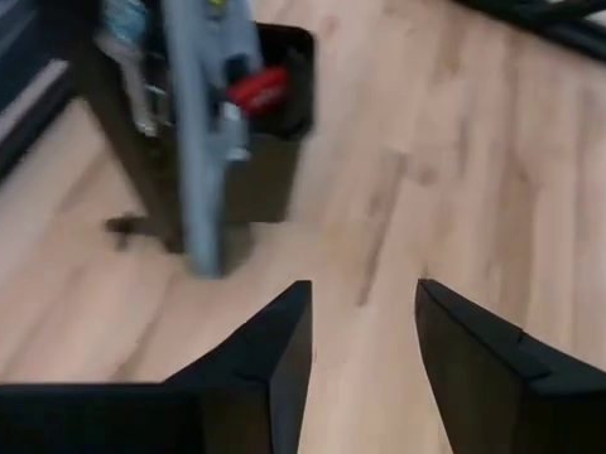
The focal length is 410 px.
Query: How far away does pixel (107, 189) sit from the point where this was shot? Give it in inches.
Result: 16.1 in.
Query: I want to know how far pixel (298, 349) is from the camera. Give it in inches.
Result: 3.2 in.
Query: Let me know the depth of pixel (277, 128). Give it in inches.
Result: 10.5 in.
